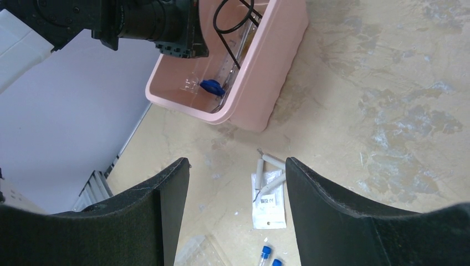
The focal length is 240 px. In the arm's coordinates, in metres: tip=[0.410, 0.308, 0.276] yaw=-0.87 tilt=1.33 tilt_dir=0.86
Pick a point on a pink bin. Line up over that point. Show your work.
Pink bin: at (247, 108)
Spot straight below the gripper: (333, 203)
Offset right in the picture ≈ -0.083 m
Offset up in the picture ≈ 0.134 m
Picture right, in the arm's axes = (cos(yaw), sin(yaw)) = (cos(-0.87), sin(-0.87)) = (0.645, -0.764)
Picture up, in the arm's axes = (-sin(yaw), cos(yaw)) = (0.764, 0.645)
Move = offset right · picture right + offset up · picture up = -0.083 · (0.645, -0.764) + 0.134 · (0.764, 0.645) = (0.049, 0.150) m
Goal = tip + move = (0.410, 0.308) + (0.049, 0.150) = (0.459, 0.458) m
Distance to move = √(0.049² + 0.150²) = 0.158 m
Lined up already (within 0.02 m)? 0.158 ≥ 0.02, so no
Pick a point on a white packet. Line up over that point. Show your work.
White packet: at (268, 213)
Spot straight below the gripper: (333, 203)
Offset right in the picture ≈ -0.104 m
Offset up in the picture ≈ -0.010 m
Picture right, in the arm's axes = (cos(yaw), sin(yaw)) = (cos(-0.87), sin(-0.87)) = (0.645, -0.764)
Picture up, in the arm's axes = (-sin(yaw), cos(yaw)) = (0.764, 0.645)
Move = offset right · picture right + offset up · picture up = -0.104 · (0.645, -0.764) + (-0.010) · (0.764, 0.645) = (-0.075, 0.073) m
Goal = tip + move = (0.410, 0.308) + (-0.075, 0.073) = (0.335, 0.381) m
Distance to move = √((-0.075)² + 0.073²) = 0.105 m
Lined up already (within 0.02 m)? 0.105 ≥ 0.02, so no
